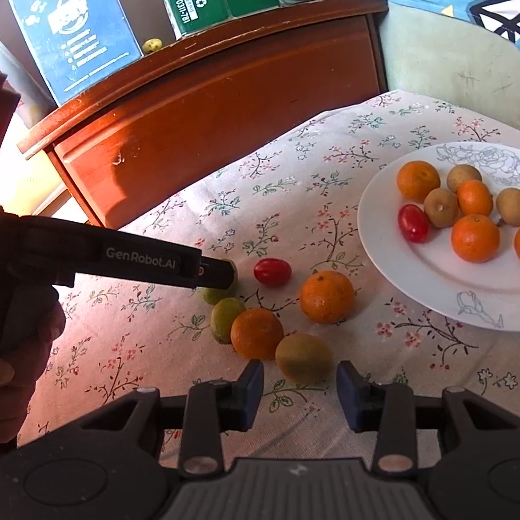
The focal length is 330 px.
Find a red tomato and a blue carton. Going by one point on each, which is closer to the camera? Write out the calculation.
Red tomato: pixel (273, 273), depth ≈ 22.8 cm
Blue carton: pixel (66, 54), depth ≈ 26.4 cm
Compare the depths: 22.8 < 26.4
Answer: red tomato
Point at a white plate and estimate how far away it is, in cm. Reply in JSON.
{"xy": [498, 294], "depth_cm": 17.0}
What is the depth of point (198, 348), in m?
0.215
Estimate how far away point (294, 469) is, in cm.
5.5
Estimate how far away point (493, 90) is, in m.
0.273
